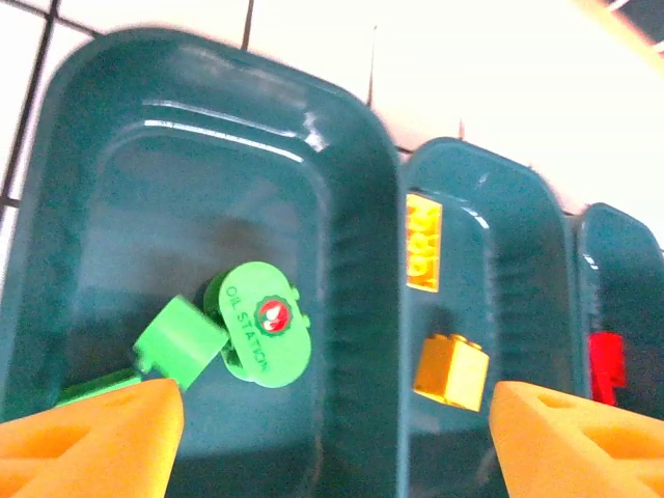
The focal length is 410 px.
**If the green cube located at (182, 340) tows the yellow-orange cube located at (450, 369) behind it, which way is the pair heading in the image, left or right?
(1) left
(2) right**
(1) left

**Rotating the picture 90 degrees counterclockwise, which would sit farther right, the flat yellow brick located at (422, 241) or the yellow-orange cube located at (450, 369)?
(1) the yellow-orange cube
(2) the flat yellow brick**
(1) the yellow-orange cube

**If the gripper swept sideways toward the yellow-orange cube located at (450, 369), which of its sides, right or left, would the gripper reach last, as seen from the camera?
(1) left
(2) right**
(2) right

**Turning the camera which way, left or right, would succeed in moving the green cube located at (182, 340) toward the centre of the frame?
(1) left
(2) right**
(1) left

